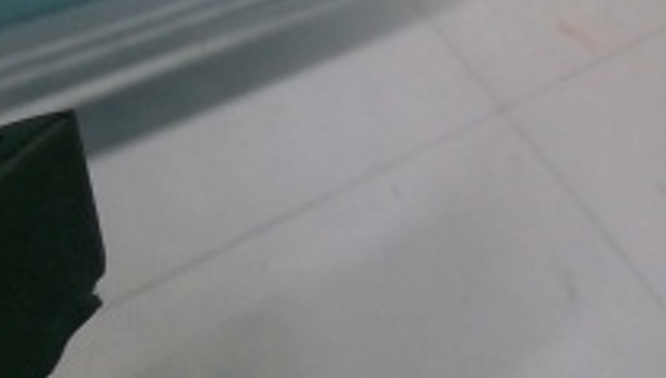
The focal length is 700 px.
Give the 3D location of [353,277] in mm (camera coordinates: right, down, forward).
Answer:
(5, 19, 151)

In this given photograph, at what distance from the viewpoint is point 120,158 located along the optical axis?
0.155m

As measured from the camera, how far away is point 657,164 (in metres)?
0.185

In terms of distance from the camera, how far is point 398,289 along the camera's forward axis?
152 millimetres

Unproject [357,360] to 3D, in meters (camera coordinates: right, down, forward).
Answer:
(0.005, 0.035, 0.142)

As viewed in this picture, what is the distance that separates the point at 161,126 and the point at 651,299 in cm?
12.3

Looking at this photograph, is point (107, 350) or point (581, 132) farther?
point (581, 132)

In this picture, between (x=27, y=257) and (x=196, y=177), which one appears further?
(x=196, y=177)

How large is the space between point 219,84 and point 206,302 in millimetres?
55

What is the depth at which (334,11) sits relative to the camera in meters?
0.189

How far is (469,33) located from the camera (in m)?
0.196

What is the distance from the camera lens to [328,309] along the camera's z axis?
0.147 m

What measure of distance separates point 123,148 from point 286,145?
36mm

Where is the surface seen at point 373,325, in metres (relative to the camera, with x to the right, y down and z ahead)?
(0.009, 0.029, 0.147)

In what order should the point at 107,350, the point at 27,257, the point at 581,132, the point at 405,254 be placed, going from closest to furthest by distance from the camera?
the point at 27,257 → the point at 107,350 → the point at 405,254 → the point at 581,132

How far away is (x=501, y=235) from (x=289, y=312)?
0.179ft

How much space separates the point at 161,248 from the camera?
0.147 m

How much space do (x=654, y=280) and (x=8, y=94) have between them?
0.513 ft

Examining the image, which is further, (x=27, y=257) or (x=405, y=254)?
(x=405, y=254)

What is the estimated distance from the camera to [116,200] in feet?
0.492

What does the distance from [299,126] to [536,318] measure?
2.81 inches

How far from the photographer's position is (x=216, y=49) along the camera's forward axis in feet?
0.574

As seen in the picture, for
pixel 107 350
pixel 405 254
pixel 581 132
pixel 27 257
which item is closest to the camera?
pixel 27 257
